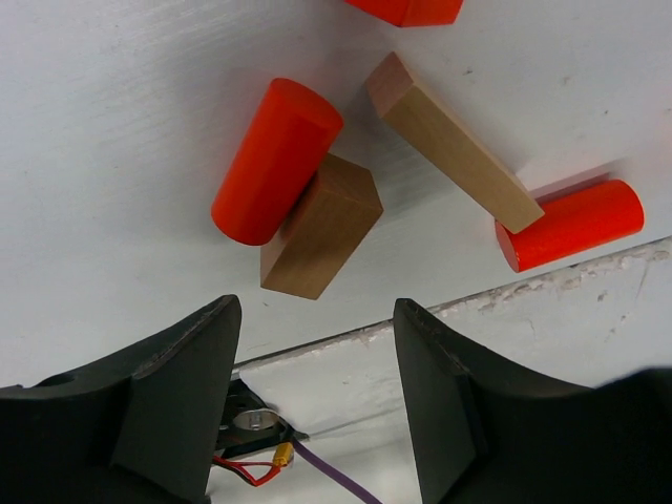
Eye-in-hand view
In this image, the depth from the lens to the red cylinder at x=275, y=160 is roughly 11.9cm.
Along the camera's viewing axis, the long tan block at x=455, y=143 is 12.0cm out.
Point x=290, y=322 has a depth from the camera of 21.2cm.
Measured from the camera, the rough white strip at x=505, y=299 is 22.2cm away.
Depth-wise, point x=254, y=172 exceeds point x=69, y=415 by 6.8cm.
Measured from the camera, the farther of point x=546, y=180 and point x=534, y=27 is point x=546, y=180.
